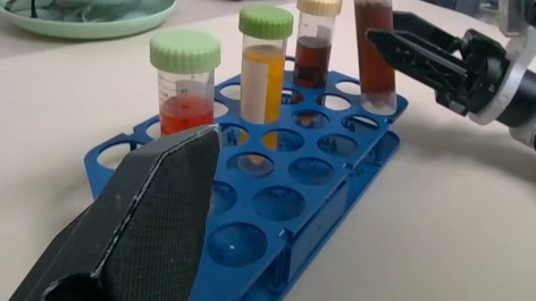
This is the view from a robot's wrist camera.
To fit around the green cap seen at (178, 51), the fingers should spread 3.3 cm.
